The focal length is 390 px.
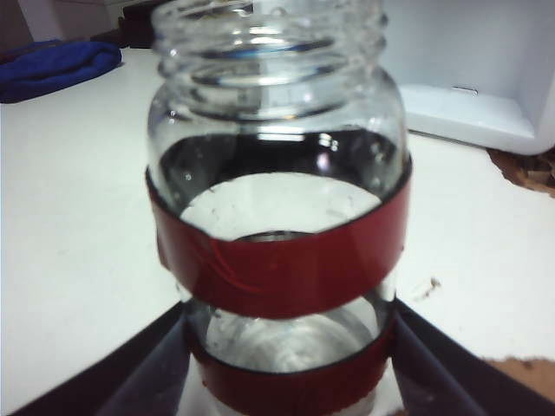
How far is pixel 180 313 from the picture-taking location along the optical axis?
0.095m

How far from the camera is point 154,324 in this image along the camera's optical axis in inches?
3.53

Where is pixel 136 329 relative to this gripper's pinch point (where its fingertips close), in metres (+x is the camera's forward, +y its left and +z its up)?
(0.085, 0.058, -0.019)

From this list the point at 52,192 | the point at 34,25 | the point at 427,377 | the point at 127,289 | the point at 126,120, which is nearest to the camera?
the point at 427,377

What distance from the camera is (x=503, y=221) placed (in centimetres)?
22.1

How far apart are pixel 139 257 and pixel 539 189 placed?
24.1 cm

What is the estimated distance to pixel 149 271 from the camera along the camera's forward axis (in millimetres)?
210

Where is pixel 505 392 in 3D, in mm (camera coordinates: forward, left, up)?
(62, -35, -29)

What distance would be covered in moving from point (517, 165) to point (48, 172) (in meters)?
0.341

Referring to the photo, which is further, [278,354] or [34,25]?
[34,25]

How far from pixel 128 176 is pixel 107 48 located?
32.4 cm

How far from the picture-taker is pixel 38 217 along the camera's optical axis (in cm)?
26.1

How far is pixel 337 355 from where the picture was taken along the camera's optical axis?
3.23 inches

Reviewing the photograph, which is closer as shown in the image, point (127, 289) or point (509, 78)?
point (127, 289)

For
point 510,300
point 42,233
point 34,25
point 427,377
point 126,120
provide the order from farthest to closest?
1. point 34,25
2. point 126,120
3. point 42,233
4. point 510,300
5. point 427,377

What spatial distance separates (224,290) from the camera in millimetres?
75

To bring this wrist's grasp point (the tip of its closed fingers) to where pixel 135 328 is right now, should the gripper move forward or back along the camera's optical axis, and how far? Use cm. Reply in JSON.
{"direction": "forward", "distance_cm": 8.6}

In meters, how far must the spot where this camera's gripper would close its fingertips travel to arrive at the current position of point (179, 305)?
0.021

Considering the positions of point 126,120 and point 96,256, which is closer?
point 96,256

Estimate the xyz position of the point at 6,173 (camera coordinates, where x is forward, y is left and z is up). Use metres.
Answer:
(0.315, 0.220, 0.027)

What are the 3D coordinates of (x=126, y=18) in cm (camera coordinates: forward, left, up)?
(64.9, 25.6, 30.9)

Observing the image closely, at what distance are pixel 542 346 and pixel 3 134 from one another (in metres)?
0.449

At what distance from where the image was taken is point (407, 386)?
0.073m

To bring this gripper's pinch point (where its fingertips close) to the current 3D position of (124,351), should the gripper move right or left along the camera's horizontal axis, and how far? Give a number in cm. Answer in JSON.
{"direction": "left", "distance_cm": 2.3}

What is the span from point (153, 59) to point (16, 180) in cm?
30.8

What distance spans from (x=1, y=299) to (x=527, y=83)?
0.346 meters

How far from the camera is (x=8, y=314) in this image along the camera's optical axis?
0.644 feet
